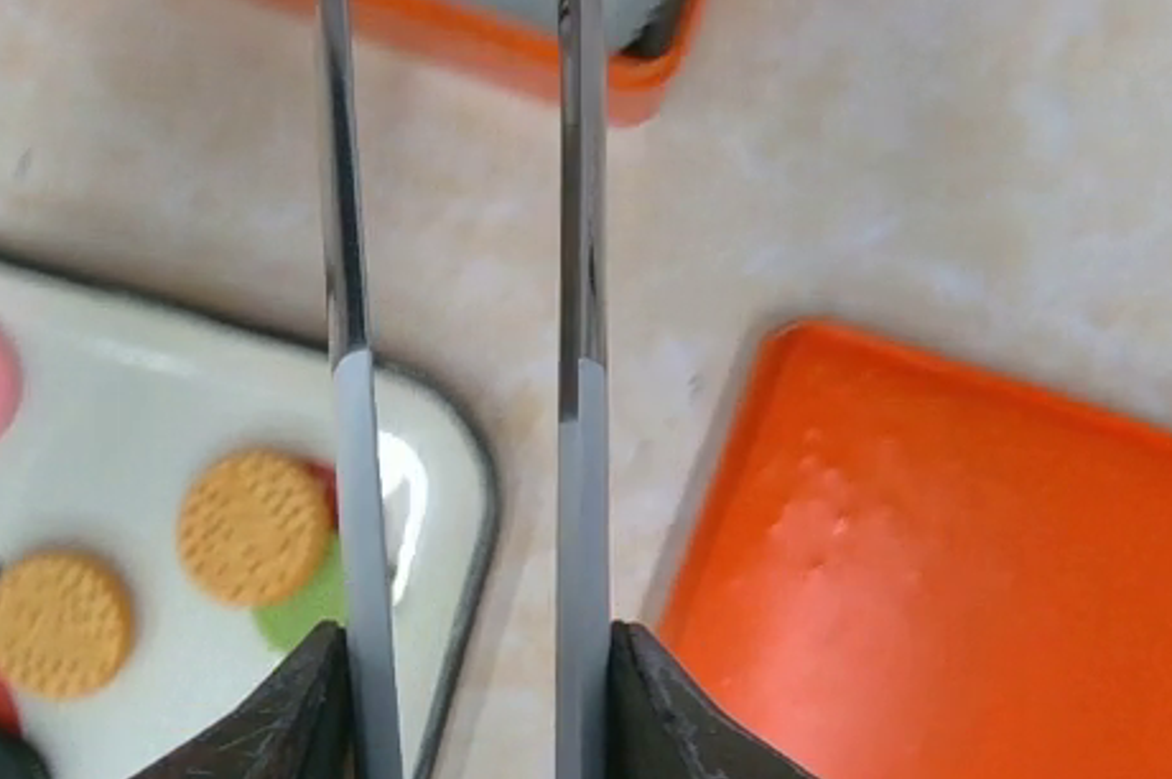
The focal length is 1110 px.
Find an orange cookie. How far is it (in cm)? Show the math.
Pixel: (250, 533)
Edges: (253, 451), (253, 604)
Size in the image = 604 - 451 = 153 px
Actual size ~ 4.7 cm
Depth = focal length * actual size / size in the image = 1110 * 4.7 / 153 = 34.1 cm
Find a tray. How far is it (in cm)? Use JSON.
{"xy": [1007, 596], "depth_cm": 35.6}
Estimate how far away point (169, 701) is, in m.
0.360
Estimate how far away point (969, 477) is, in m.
0.352
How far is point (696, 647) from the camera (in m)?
0.357
